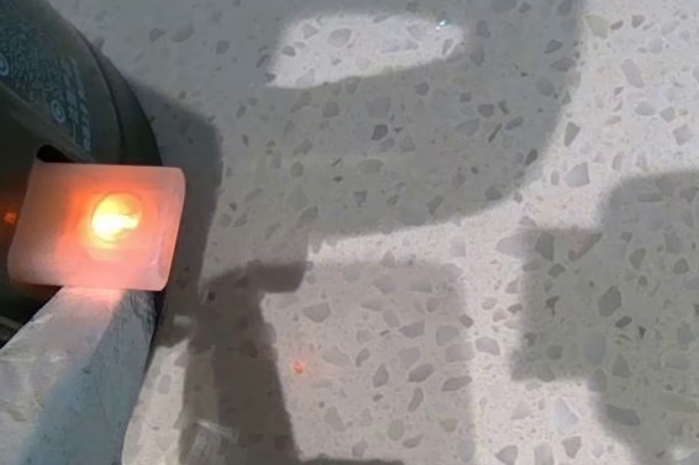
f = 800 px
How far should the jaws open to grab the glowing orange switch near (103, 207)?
Around 0.8 inches.
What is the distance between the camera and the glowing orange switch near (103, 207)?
Around 4.3 inches.
